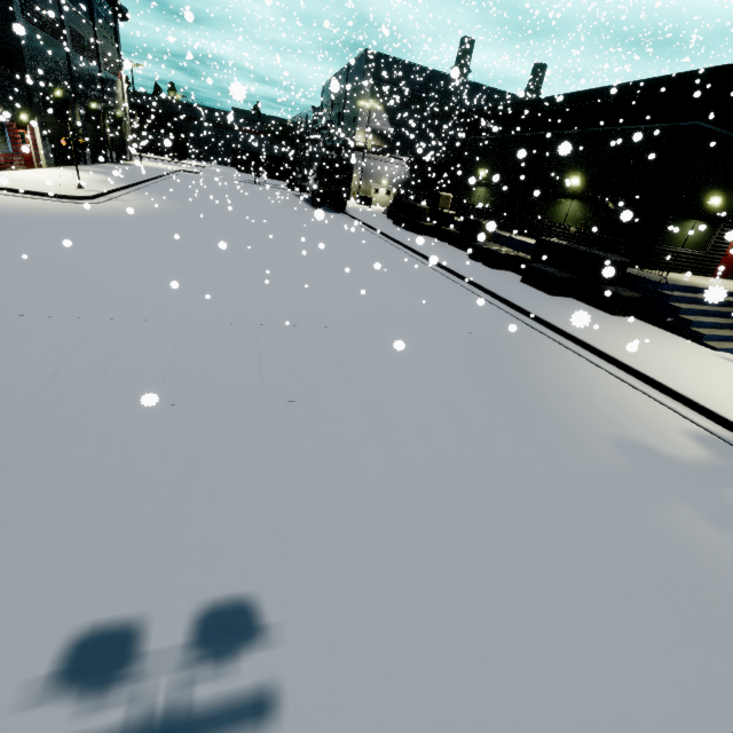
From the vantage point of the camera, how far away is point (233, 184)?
40.7m

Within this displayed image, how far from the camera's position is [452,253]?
20.1 meters

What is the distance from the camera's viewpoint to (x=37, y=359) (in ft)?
17.9

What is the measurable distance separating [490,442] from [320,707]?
386 cm

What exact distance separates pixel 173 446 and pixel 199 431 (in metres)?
0.37

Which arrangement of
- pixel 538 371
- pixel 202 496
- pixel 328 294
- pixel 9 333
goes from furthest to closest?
pixel 328 294
pixel 538 371
pixel 9 333
pixel 202 496

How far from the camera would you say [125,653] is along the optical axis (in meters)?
2.54

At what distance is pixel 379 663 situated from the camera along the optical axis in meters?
2.73

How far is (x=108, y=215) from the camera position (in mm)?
15344

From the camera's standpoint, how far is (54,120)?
2650cm

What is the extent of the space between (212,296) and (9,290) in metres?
3.78

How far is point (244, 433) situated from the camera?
473 cm

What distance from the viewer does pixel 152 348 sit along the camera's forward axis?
6.27 meters

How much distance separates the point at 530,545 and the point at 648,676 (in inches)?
48.7

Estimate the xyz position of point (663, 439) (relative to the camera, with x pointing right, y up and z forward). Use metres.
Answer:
(5.19, -1.27, 6.39)

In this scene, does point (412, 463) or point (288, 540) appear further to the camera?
point (412, 463)

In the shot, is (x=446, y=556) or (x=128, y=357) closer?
(x=446, y=556)

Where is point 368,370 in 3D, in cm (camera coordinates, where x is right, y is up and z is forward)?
(3, -7, 685)

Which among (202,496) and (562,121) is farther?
(562,121)

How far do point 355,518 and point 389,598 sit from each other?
85 cm

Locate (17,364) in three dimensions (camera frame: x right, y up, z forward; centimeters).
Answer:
(-499, 2, 524)

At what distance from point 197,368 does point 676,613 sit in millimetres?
6617

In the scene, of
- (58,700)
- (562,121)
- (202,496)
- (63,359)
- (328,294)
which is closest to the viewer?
(58,700)
